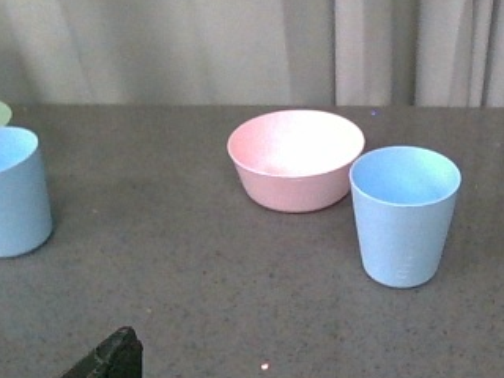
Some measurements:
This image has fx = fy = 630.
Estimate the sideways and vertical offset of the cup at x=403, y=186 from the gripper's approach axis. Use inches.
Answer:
Right by 1.3 inches, then down by 6.3 inches.
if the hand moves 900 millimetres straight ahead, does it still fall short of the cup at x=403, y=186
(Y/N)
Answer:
N.
